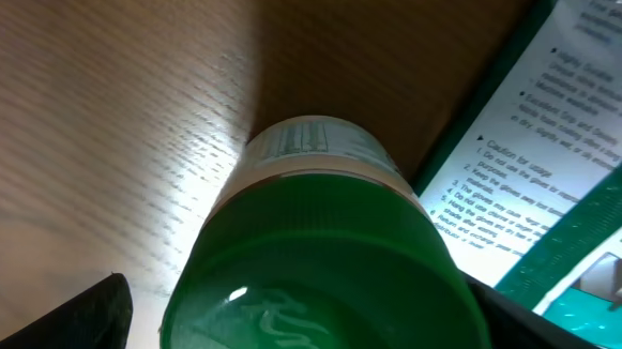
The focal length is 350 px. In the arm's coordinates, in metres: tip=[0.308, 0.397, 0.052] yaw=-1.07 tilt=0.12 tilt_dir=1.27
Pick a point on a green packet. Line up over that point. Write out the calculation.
Green packet: pixel (518, 182)
Going straight down, the gripper lands at: (288, 211)
Error right in the picture ≈ 0.081 m
Error up in the picture ≈ 0.022 m
Picture right, in the arm's axes = (cos(yaw), sin(yaw)) = (cos(-1.07), sin(-1.07)) = (0.480, -0.877)
Picture up, in the arm's axes = (-sin(yaw), cos(yaw)) = (0.877, 0.480)
Move = error right · picture right + error up · picture up = 0.081 · (0.480, -0.877) + 0.022 · (0.877, 0.480) = (0.058, -0.060) m
Goal = tip + move = (0.308, 0.397) + (0.058, -0.060) = (0.366, 0.337) m
Length of the move = √(0.058² + (-0.060)²) = 0.083 m
Lined up already (within 0.02 m)? 0.083 ≥ 0.02, so no
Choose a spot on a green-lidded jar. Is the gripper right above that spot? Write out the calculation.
Green-lidded jar: pixel (320, 286)
Going straight down, the gripper lands at: (288, 211)
Error right in the picture ≈ 0.011 m
Error up in the picture ≈ 0.027 m, after correcting for the viewing angle (in raw pixels, the point is below the landing spot)
Picture right, in the arm's axes = (cos(yaw), sin(yaw)) = (cos(-1.07), sin(-1.07)) = (0.480, -0.877)
Picture up, in the arm's axes = (-sin(yaw), cos(yaw)) = (0.877, 0.480)
Move = error right · picture right + error up · picture up = 0.011 · (0.480, -0.877) + 0.027 · (0.877, 0.480) = (0.029, 0.003) m
Goal = tip + move = (0.308, 0.397) + (0.029, 0.003) = (0.337, 0.400) m
Length of the move = √(0.029² + 0.003²) = 0.029 m
Lined up (within 0.02 m)? 0.029 ≥ 0.02, so no
